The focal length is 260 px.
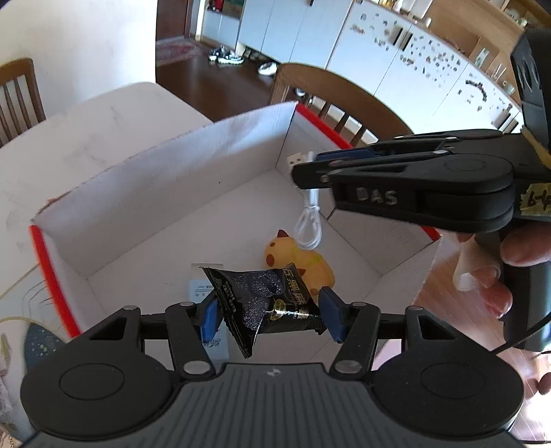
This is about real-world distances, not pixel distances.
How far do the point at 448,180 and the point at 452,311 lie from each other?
165.3 centimetres

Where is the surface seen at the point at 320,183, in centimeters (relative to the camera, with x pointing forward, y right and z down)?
(15.0, 2.8, -2.7)

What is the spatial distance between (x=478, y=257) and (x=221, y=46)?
278.7 cm

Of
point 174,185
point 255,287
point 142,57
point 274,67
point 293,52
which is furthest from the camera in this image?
point 274,67

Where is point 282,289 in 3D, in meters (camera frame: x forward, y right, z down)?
(0.139, 0.005, 0.033)

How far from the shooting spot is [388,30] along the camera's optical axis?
111.7 cm

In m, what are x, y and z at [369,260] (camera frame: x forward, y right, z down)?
(0.291, 0.114, 0.036)

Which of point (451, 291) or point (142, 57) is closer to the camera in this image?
point (142, 57)

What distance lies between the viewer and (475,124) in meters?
1.104

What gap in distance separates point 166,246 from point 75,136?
10.22 inches

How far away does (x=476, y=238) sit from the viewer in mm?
109

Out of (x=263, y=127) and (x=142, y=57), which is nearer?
(x=263, y=127)

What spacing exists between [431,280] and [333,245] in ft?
4.521

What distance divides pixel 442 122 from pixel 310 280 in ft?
5.351

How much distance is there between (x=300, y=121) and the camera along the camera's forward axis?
0.845 feet

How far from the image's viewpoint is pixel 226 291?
0.429 ft

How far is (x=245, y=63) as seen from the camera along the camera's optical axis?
6.803 ft

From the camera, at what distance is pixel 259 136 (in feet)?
0.858

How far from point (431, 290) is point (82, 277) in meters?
1.579

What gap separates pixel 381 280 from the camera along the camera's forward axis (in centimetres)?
28.2

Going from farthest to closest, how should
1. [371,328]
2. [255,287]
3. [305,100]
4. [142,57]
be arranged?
[142,57], [305,100], [255,287], [371,328]

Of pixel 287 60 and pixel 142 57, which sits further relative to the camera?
pixel 287 60

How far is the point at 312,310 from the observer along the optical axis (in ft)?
0.452
